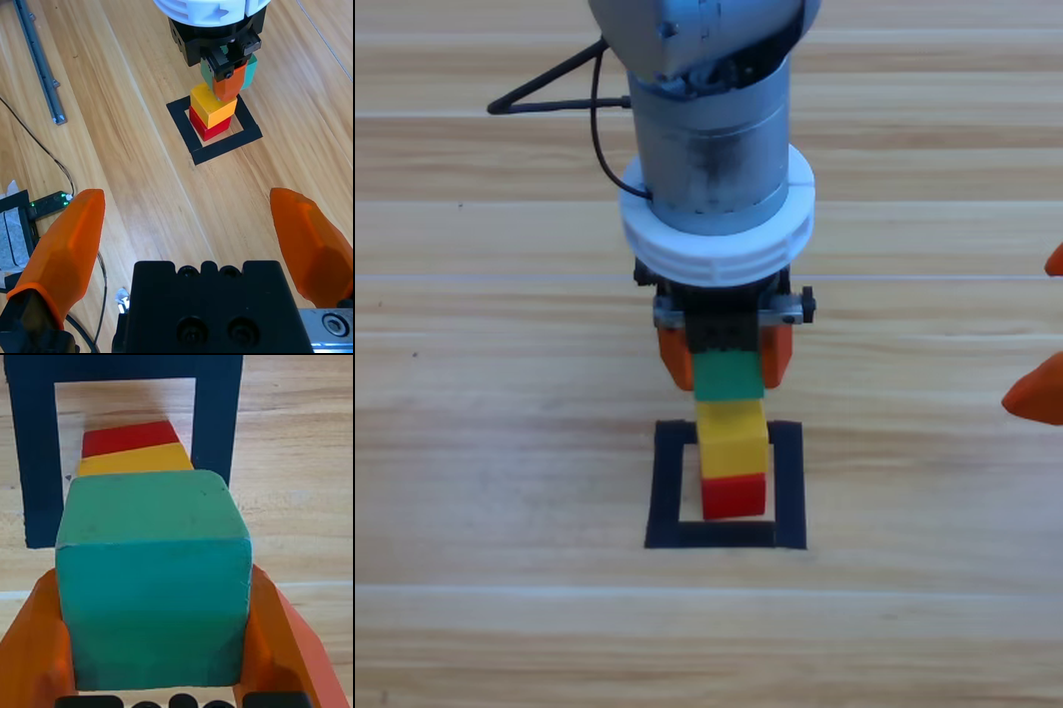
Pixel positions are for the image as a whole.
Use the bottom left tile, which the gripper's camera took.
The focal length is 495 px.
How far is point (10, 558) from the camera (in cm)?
25.9
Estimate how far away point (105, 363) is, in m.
0.21
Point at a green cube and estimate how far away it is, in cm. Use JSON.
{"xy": [154, 578], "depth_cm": 10.8}
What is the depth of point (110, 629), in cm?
11.4
